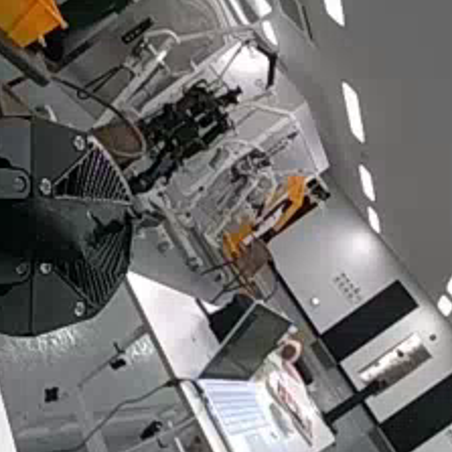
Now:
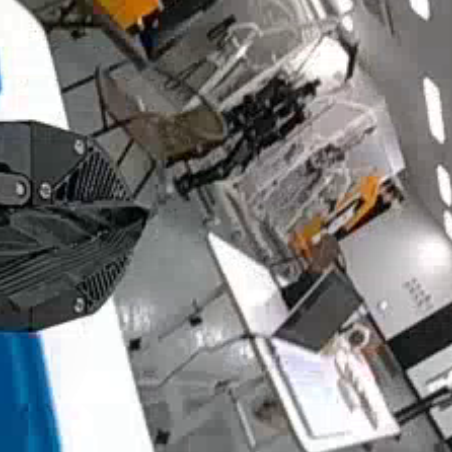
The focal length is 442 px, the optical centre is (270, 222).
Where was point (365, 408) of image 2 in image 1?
[299, 426]
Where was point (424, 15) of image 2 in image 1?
[340, 21]
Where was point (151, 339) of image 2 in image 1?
[69, 388]
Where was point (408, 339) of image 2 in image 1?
[340, 331]
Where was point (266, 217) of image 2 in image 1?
[194, 225]
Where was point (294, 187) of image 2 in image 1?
[221, 193]
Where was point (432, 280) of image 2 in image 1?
[360, 273]
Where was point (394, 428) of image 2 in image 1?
[330, 438]
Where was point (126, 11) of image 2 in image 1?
[25, 27]
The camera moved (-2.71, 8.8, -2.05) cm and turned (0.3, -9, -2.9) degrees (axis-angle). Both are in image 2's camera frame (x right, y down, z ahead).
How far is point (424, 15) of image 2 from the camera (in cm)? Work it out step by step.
Match in image 1: (340, 21)
Lens distortion: small
Without the rotation = (340, 21) rotated by (-0.3, 9, 2.9) degrees = (424, 21)
Shift in y = 21 - 15 = 6 px, too small to triangulate
Depth by eye: about 444.2 cm
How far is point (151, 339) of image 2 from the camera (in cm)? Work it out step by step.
Match in image 1: (69, 388)
Lens distortion: small
Without the rotation = (69, 388) rotated by (-0.3, 9, 2.9) degrees = (140, 373)
Shift in y = 373 - 339 = 34 px
Pixels from centre = 373 - 222 = 151 px
Depth = (focal length * move down - pixels from centre * move ahead) / shift = (442 * 8.8 - 151 * (-2.05)) / 34 = (3889.6 - (-309.55)) / 34 = 4199.15 / 34 = 123.5 cm
